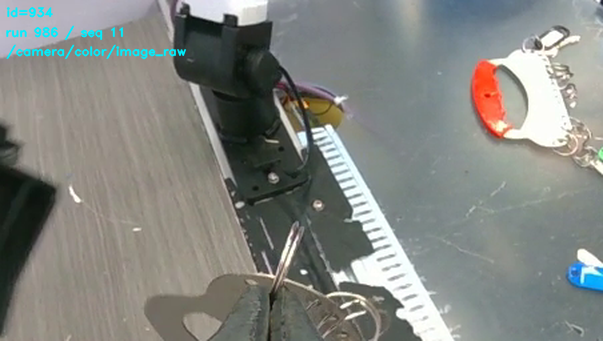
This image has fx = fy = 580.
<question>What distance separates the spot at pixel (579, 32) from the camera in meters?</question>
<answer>0.702</answer>
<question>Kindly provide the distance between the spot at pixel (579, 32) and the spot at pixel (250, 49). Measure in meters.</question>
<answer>0.414</answer>
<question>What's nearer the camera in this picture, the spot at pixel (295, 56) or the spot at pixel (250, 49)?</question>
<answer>spot at pixel (250, 49)</answer>
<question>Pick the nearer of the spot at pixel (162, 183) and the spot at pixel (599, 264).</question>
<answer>spot at pixel (599, 264)</answer>
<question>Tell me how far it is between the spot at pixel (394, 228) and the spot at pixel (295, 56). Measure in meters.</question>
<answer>0.276</answer>
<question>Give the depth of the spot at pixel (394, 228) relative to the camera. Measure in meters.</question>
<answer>0.534</answer>
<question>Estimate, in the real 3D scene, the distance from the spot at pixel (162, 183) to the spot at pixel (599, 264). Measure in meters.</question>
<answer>0.416</answer>
